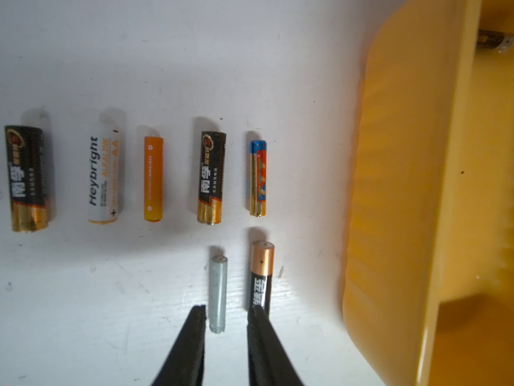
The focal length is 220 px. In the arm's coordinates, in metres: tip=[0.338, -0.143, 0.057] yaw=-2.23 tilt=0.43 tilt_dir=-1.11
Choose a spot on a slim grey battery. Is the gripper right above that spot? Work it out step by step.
Slim grey battery: at (217, 261)
Where the gripper would land: (217, 273)
Error right in the picture ≈ 0.000 m
Error up in the picture ≈ 0.008 m
Picture right, in the arm's axes = (cos(yaw), sin(yaw)) = (cos(-2.23), sin(-2.23)) = (-0.612, -0.790)
Picture up, in the arm's axes = (-sin(yaw), cos(yaw)) = (0.790, -0.612)
Move = error right * picture right + error up * picture up = 0.000 * (-0.612, -0.790) + 0.008 * (0.790, -0.612) = (0.006, -0.005) m
New position = tip + move = (0.338, -0.143) + (0.006, -0.005) = (0.344, -0.148) m
Length of the move = sqrt(0.006^2 + (-0.005)^2) = 0.008 m
Lined up (within 0.02 m)? 0.008 < 0.02, so yes
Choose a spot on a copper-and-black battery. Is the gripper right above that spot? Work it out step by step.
Copper-and-black battery: at (262, 249)
Where the gripper would land: (217, 273)
Error right in the picture ≈ 0.026 m
Error up in the picture ≈ 0.015 m
Picture right, in the arm's axes = (cos(yaw), sin(yaw)) = (cos(-2.23), sin(-2.23)) = (-0.612, -0.790)
Picture up, in the arm's axes = (-sin(yaw), cos(yaw)) = (0.790, -0.612)
Move = error right * picture right + error up * picture up = 0.026 * (-0.612, -0.790) + 0.015 * (0.790, -0.612) = (-0.004, -0.030) m
New position = tip + move = (0.338, -0.143) + (-0.004, -0.030) = (0.334, -0.173) m
Length of the move = sqrt((-0.004)^2 + (-0.030)^2) = 0.030 m
Lined up (within 0.02 m)? 0.030 >= 0.02, so no
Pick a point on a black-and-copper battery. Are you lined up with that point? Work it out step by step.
Black-and-copper battery: at (23, 138)
Where the gripper would land: (217, 273)
Error right in the picture ≈ -0.093 m
Error up in the picture ≈ 0.074 m
Picture right, in the arm's axes = (cos(yaw), sin(yaw)) = (cos(-2.23), sin(-2.23)) = (-0.612, -0.790)
Picture up, in the arm's axes = (-sin(yaw), cos(yaw)) = (0.790, -0.612)
Move = error right * picture right + error up * picture up = -0.093 * (-0.612, -0.790) + 0.074 * (0.790, -0.612) = (0.115, 0.028) m
New position = tip + move = (0.338, -0.143) + (0.115, 0.028) = (0.453, -0.115) m
Length of the move = sqrt(0.115^2 + 0.028^2) = 0.118 m
Lined up (within 0.02 m)? 0.118 >= 0.02, so no
